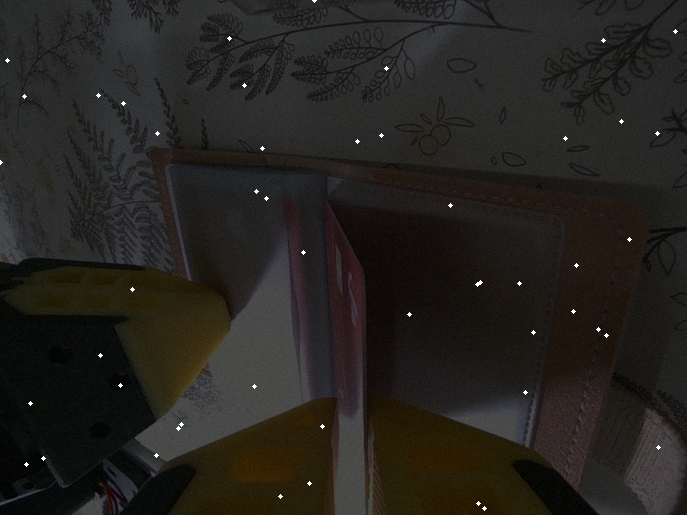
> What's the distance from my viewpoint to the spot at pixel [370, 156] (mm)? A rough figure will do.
113 mm
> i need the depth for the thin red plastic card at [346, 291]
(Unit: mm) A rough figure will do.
101 mm
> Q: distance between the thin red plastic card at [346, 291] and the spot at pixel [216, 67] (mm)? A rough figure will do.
88 mm
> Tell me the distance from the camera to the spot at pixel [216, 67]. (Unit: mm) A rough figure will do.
135 mm
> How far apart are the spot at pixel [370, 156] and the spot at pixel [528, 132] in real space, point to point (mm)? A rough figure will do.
40 mm
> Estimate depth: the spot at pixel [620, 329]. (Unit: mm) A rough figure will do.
85 mm
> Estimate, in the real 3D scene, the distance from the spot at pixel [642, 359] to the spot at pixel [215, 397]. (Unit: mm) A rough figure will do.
186 mm
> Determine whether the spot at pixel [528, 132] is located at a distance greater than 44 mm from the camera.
Yes
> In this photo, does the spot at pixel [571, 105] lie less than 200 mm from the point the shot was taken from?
Yes
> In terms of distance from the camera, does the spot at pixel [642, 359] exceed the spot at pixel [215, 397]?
No
